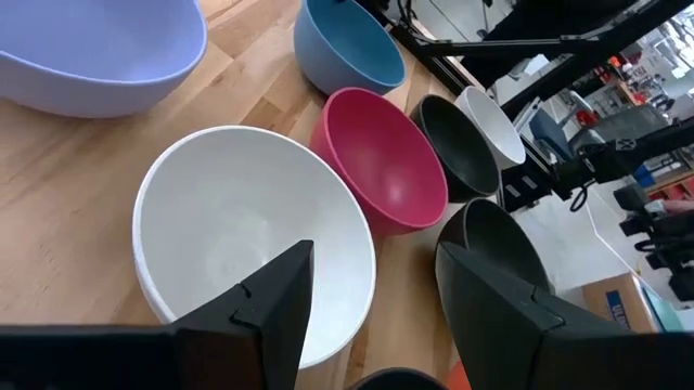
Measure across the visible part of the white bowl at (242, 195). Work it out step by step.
Real size ≈ 14.6 cm
Edge pixels: (137, 199), (374, 279)
Size in the image = √((374 − 137)² + (279 − 199)²) = 250 px
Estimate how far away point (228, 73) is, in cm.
35.3
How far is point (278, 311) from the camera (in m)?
0.07
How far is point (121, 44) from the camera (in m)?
0.27
